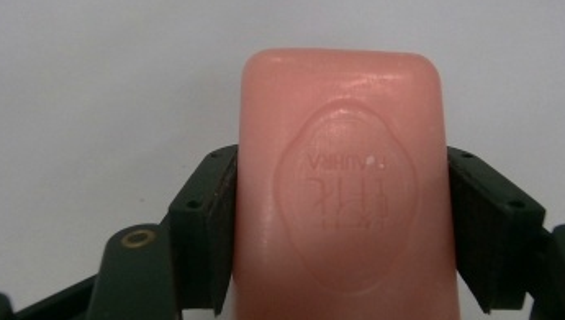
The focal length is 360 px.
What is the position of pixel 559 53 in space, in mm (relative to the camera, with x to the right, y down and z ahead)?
(117, -45, 143)

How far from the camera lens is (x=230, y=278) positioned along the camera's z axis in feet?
0.259

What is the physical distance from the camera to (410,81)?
0.249ft

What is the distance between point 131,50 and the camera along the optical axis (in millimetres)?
141

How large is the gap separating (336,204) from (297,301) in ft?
0.067

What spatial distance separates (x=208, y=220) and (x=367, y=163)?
3.3 centimetres

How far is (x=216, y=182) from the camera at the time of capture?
75 mm

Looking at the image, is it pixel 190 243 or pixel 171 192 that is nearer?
pixel 190 243

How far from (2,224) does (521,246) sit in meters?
0.154

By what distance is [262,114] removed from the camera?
2.99 inches

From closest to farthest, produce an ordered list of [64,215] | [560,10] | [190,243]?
[190,243], [64,215], [560,10]

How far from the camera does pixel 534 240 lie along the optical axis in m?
0.065

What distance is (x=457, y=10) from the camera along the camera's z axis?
147 millimetres

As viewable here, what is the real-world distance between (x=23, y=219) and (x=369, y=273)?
0.395 ft

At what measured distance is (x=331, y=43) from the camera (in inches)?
5.61

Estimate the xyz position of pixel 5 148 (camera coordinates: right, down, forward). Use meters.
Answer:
(-0.100, -0.004, 0.132)

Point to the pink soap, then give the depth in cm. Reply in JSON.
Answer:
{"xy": [346, 201], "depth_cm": 7.2}

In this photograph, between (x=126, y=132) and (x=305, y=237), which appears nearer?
(x=305, y=237)
